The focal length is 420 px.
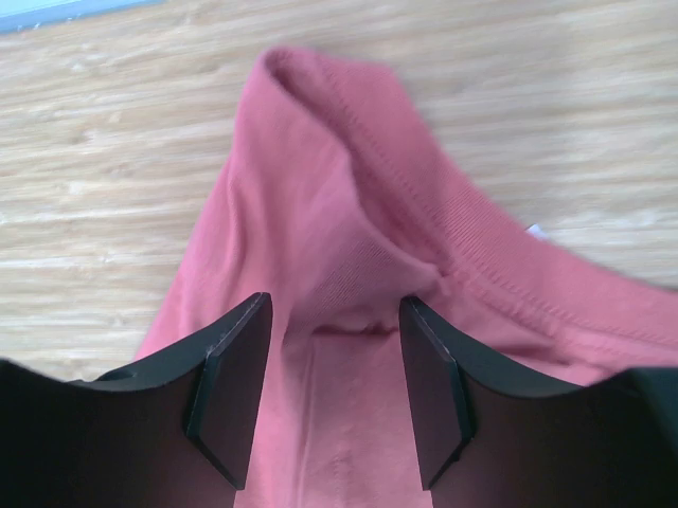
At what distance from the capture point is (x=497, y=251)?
14.5cm

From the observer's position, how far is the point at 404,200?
0.484ft

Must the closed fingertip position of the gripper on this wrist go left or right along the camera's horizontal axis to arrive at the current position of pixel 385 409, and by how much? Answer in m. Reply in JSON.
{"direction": "right", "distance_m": 0.020}

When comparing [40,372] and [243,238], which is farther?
[40,372]

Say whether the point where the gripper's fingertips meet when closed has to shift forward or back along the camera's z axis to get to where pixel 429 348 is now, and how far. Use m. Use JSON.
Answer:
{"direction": "back", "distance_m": 0.050}

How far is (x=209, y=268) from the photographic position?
6.49 inches

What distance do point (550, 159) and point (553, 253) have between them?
0.03 metres

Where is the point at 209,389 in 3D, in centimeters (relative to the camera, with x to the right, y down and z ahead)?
(-2.6, 2.7, 8.1)

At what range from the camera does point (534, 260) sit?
0.14 metres

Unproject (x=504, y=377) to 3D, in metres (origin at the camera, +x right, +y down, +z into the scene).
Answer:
(0.030, 0.023, 0.075)

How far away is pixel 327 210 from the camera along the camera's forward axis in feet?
0.48

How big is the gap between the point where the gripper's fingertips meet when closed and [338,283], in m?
0.008

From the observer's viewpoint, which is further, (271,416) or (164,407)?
(271,416)

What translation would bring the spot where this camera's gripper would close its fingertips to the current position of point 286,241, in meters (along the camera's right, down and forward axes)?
(-0.017, -0.022, 0.005)

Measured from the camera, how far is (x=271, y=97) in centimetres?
14.7

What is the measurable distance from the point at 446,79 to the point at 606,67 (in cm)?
5.2

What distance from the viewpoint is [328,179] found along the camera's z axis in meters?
0.14

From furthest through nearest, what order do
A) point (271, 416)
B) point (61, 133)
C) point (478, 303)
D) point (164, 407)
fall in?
point (61, 133) > point (271, 416) > point (478, 303) > point (164, 407)

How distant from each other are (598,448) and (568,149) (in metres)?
0.13

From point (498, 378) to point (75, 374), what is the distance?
0.668 ft

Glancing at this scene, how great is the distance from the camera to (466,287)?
0.481 feet

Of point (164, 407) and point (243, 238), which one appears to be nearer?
point (164, 407)

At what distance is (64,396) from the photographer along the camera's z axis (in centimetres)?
4.4

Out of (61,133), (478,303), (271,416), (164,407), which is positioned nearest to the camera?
(164,407)

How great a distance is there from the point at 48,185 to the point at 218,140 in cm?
9.1

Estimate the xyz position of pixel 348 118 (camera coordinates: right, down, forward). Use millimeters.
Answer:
(3, -49, 149)

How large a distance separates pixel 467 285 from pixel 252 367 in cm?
7.8
